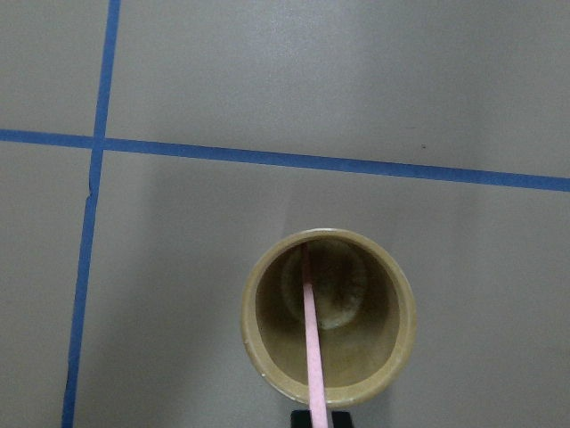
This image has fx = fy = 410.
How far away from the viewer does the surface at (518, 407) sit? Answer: 30.7 centimeters
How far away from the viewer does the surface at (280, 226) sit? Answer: 32.4 centimeters
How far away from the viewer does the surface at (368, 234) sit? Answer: 31.9 centimeters
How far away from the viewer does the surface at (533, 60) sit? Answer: 31.1 centimeters
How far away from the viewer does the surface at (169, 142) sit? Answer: 33.3 centimeters
